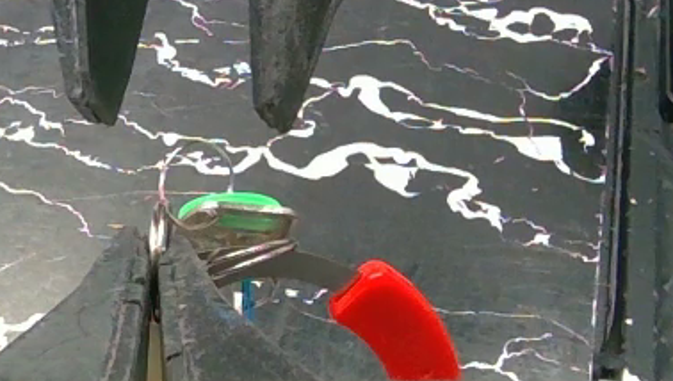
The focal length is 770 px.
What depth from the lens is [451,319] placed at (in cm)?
29.2

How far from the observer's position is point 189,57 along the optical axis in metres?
0.368

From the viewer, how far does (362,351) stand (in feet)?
0.922

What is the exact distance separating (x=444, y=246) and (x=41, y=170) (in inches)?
6.74

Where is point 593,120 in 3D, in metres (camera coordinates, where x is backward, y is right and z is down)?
(-0.352, 0.105, -0.030)

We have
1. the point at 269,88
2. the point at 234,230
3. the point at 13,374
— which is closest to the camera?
the point at 13,374

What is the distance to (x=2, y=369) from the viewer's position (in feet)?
0.247

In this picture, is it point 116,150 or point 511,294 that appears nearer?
point 511,294

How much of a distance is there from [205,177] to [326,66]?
8.4cm

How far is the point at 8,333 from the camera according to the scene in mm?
275

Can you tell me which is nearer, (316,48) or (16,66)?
(316,48)

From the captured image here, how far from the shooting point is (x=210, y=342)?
88 millimetres

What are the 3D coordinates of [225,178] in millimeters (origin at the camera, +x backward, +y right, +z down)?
(-325, -47, -5)

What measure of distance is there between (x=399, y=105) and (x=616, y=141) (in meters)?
0.087

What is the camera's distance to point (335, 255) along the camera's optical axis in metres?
0.305

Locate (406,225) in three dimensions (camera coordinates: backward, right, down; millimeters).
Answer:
(-315, 26, 13)

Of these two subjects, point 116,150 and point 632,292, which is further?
point 116,150

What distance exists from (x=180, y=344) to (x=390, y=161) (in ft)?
0.824

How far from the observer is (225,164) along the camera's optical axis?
12.96 inches

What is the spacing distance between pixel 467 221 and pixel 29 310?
174 millimetres

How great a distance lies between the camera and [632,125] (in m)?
0.354

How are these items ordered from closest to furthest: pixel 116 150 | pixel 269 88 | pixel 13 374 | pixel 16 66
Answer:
pixel 13 374, pixel 269 88, pixel 116 150, pixel 16 66

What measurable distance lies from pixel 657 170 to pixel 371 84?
0.119m
